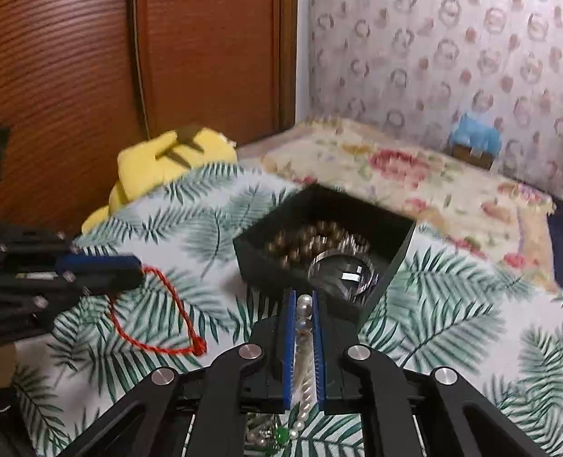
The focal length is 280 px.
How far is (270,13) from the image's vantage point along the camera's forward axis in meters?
1.024

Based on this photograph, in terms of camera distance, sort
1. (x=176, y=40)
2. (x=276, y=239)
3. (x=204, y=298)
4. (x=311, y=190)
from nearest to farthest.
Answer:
(x=204, y=298) < (x=276, y=239) < (x=311, y=190) < (x=176, y=40)

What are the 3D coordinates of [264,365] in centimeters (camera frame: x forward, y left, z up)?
(7.6, 0.6, -4.0)

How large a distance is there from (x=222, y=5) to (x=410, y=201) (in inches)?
40.76

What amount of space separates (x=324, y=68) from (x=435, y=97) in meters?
0.913

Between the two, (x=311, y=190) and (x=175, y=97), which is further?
(x=175, y=97)

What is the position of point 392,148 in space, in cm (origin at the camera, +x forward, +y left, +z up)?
(122.7, -52.6, 38.4)

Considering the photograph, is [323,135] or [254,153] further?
[323,135]

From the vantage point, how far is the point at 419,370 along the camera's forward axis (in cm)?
18.9

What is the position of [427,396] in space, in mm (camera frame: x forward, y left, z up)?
(60, -39, -47)

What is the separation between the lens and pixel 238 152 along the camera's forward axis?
1.047m

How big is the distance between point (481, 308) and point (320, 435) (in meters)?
0.202

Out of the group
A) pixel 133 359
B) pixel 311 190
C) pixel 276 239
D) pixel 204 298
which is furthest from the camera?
pixel 311 190

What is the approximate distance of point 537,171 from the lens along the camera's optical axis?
130.8 cm

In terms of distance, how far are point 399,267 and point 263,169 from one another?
75.5 cm

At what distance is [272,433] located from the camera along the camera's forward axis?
0.502 ft

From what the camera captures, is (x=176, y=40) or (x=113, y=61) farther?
(x=176, y=40)

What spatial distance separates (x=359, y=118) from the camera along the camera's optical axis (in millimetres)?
2061

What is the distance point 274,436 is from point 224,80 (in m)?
1.170

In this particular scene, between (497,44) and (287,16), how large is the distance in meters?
1.383

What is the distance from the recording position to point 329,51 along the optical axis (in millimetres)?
1881

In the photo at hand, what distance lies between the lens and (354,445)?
0.491 feet

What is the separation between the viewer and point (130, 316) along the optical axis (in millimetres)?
246
